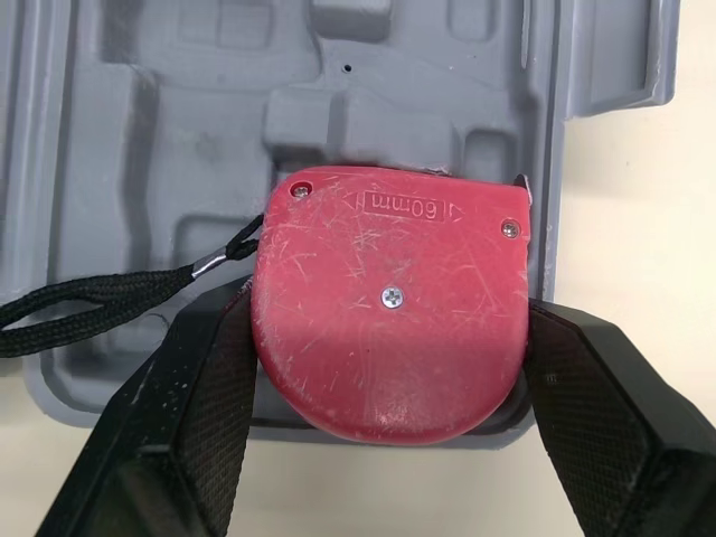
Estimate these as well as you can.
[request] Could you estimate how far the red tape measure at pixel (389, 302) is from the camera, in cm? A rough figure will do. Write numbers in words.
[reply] Nine centimetres.
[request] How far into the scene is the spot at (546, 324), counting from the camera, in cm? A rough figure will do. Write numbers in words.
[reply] Nine centimetres.
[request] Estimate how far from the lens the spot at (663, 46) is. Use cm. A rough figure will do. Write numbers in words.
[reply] Nine centimetres.
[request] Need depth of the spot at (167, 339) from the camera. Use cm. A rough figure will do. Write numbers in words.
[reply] Seven centimetres.
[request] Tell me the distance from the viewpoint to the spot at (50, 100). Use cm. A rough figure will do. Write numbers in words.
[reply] Ten centimetres.
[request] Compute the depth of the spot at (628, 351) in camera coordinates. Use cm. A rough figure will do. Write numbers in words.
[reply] Seven centimetres.
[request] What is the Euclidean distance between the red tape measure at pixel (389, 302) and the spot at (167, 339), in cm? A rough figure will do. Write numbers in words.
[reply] Four centimetres.
